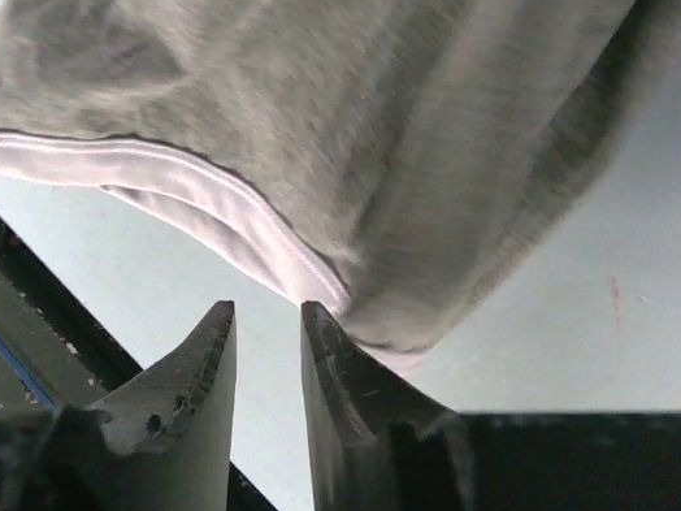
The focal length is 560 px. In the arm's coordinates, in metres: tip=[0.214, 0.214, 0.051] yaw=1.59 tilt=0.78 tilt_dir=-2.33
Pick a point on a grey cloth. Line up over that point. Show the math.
Grey cloth: pixel (398, 74)
Going straight down, the gripper lands at: (312, 283)
Gap right in the picture ~ 0.023 m
Gap up in the picture ~ 0.061 m
Picture right, in the arm's axes = (cos(yaw), sin(yaw)) = (cos(1.59), sin(1.59)) = (-0.019, 1.000)
Picture up, in the arm's axes = (-sin(yaw), cos(yaw)) = (-1.000, -0.019)
Move = gap right * picture right + gap up * picture up = 0.023 * (-0.019, 1.000) + 0.061 * (-1.000, -0.019) = (-0.061, 0.022) m
Goal = tip + move = (0.214, 0.214) + (-0.061, 0.022) = (0.153, 0.236) m
Length of the move = sqrt((-0.061)**2 + 0.022**2) = 0.065 m
Lined up before moving (within 0.02 m)? 0.065 >= 0.02, so no
